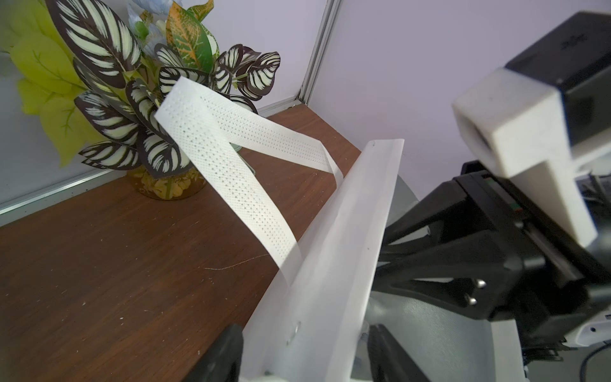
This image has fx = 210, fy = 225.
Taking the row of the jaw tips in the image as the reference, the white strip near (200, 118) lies above it.
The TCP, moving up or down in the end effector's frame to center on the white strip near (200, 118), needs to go 7.6 centimetres up.
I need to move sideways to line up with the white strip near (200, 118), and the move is 5.7 centimetres to the left.
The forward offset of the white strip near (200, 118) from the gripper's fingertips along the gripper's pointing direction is 6.2 centimetres.
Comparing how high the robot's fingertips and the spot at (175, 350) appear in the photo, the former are higher.
